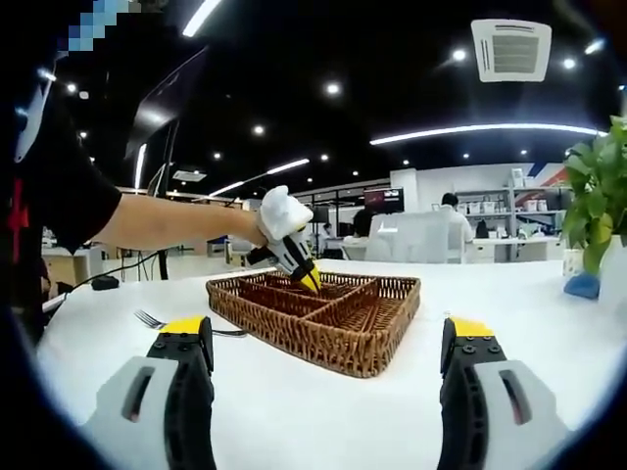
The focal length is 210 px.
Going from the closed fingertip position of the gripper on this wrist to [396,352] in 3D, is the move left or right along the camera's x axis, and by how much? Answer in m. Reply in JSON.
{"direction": "right", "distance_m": 0.082}

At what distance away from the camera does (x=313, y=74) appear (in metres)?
2.102

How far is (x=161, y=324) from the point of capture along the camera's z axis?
0.236m

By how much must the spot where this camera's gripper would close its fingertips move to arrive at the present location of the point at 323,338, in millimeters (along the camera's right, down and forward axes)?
(-12, 59, 66)

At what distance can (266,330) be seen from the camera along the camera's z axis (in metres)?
0.247

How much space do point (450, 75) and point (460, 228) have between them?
189.9 centimetres

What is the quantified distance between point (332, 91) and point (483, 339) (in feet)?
10.114

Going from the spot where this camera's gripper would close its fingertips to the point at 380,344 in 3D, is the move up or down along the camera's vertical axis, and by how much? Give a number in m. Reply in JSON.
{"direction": "down", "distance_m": 0.057}

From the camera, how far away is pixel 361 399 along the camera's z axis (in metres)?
0.139

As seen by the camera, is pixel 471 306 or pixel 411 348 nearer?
pixel 411 348

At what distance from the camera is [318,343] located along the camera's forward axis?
19.7 centimetres

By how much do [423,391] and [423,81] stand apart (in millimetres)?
2964

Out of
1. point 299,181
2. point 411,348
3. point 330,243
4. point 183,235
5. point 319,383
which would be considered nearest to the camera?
point 319,383

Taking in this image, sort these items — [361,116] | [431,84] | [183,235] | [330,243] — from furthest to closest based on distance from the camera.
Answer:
1. [330,243]
2. [361,116]
3. [431,84]
4. [183,235]

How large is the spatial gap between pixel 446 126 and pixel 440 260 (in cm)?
311.2

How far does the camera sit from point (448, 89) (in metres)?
1.920

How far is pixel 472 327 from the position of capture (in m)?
0.077

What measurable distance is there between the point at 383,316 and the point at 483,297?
0.931 ft

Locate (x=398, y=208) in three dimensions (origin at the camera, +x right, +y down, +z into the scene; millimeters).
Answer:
(1143, -313, 3040)

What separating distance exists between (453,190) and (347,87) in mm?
3351

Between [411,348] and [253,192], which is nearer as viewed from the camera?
[411,348]

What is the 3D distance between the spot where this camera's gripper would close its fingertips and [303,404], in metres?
0.109

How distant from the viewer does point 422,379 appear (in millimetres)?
155

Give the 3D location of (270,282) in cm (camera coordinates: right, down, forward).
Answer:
(-12.8, 13.1, 47.6)

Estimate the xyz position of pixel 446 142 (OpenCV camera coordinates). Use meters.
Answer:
(2.421, -1.704, 3.329)

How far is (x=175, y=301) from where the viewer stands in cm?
36.8

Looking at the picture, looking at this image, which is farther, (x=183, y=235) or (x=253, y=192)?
(x=253, y=192)
